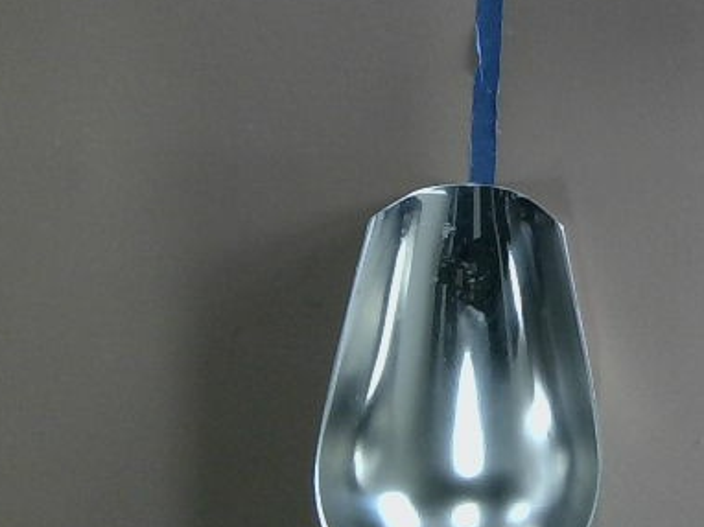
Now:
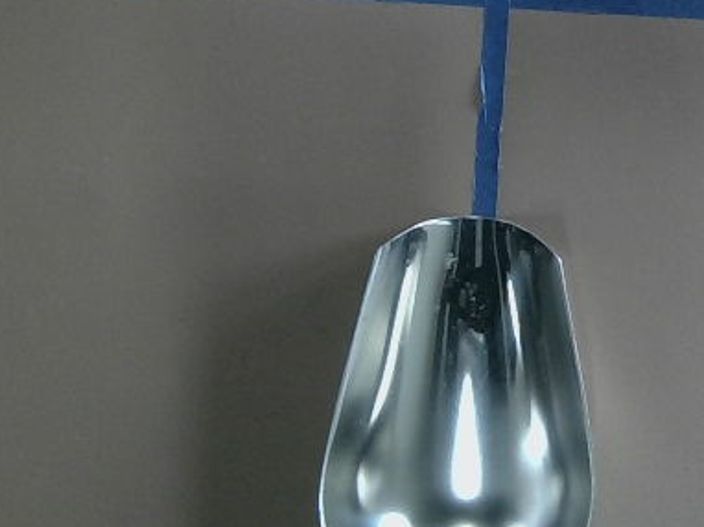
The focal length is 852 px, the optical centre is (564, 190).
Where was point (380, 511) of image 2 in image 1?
[378, 490]
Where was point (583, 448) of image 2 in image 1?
[589, 422]
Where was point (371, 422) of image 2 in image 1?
[367, 399]
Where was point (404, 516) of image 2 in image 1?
[404, 495]
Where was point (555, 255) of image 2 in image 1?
[557, 222]
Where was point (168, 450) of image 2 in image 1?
[159, 430]
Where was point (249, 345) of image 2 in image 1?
[240, 321]
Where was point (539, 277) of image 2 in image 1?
[540, 246]
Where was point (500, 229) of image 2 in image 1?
[499, 197]
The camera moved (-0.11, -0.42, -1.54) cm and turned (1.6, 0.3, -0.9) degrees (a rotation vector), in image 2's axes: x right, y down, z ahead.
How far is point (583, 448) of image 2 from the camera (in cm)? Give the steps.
Same point in image 1: (589, 422)
Lens distortion: small
Without the rotation = (589, 422) rotated by (-1.6, -0.3, 0.9) degrees = (581, 448)
Disparity in x = 581 − 583 = -2 px, too small to triangulate
Depth ≈ 32.1 cm
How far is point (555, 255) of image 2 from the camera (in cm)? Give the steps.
Same point in image 1: (557, 222)
Lens distortion: small
Without the rotation = (557, 222) rotated by (-1.6, -0.3, 0.9) degrees = (552, 246)
Disparity in y = 246 − 255 = -9 px, too small to triangulate
Depth ≈ 33.6 cm
